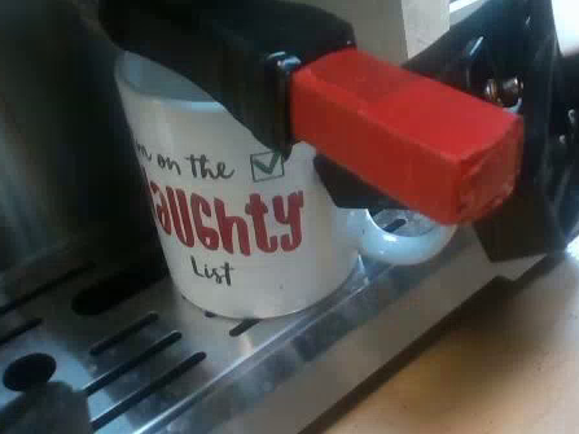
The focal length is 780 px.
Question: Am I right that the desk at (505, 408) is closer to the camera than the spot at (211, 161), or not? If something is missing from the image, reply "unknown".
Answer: Nope

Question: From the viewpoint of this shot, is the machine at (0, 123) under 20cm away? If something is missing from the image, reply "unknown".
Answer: Nope

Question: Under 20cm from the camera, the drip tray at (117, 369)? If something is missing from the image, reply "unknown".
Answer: Nope

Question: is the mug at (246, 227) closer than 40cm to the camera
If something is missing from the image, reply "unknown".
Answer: Yep

